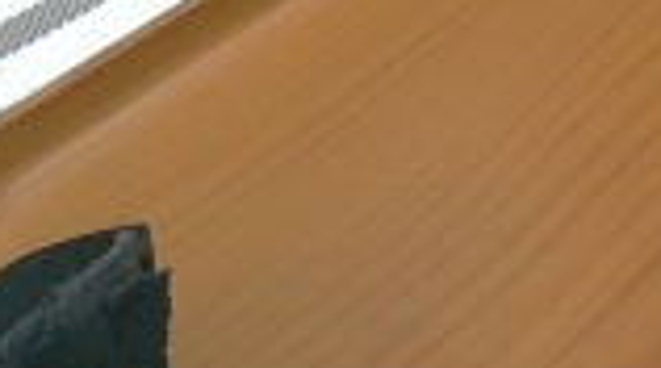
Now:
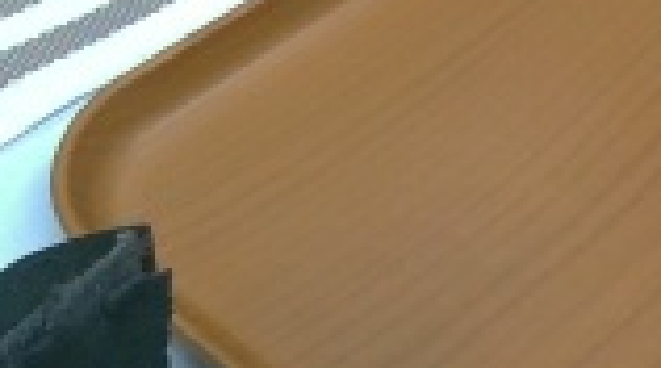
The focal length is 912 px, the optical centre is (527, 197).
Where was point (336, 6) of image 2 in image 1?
[238, 30]
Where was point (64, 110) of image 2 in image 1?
out of view
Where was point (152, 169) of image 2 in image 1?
[31, 217]
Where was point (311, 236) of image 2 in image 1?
[203, 289]
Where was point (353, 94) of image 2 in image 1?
[254, 128]
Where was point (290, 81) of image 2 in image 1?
[186, 115]
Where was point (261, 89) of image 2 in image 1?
[154, 125]
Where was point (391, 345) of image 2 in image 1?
out of view
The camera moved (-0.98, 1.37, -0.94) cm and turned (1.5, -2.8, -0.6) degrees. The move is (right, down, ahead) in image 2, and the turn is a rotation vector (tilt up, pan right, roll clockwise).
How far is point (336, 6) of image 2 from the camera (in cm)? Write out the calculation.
In image 1: (238, 30)
Lens distortion: small
With the camera's turn undone = (238, 30) rotated by (-1.5, 2.8, 0.6) degrees = (289, 54)
Disparity in y = 54 - 6 = 48 px
Pixels from centre = 54 - 197 = -143 px
Depth = (focal length · move down - pixels from centre · move ahead) / disparity = (912 · 1.37 - (-143) · (-0.94)) / 48 = (1249.44 - 134.42) / 48 = 1115.02 / 48 = 23.2 cm
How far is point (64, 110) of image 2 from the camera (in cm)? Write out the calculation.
In image 1: out of view, so can't triangulate
Depth by eye ≈ 20.5 cm
